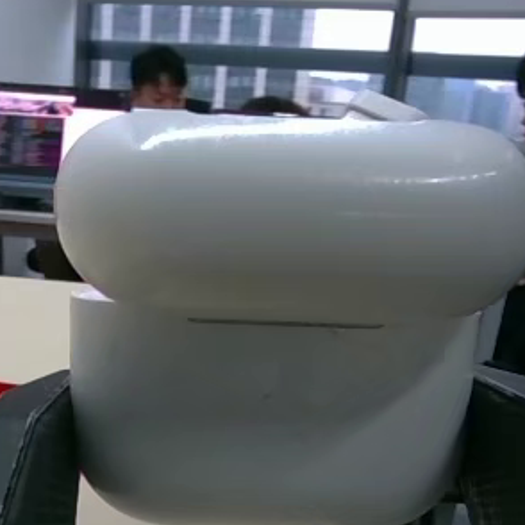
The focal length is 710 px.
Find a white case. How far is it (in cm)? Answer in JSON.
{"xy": [295, 336], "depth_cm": 8.3}
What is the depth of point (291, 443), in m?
0.088
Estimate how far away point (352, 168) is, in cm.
7.2
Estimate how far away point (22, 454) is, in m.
0.074
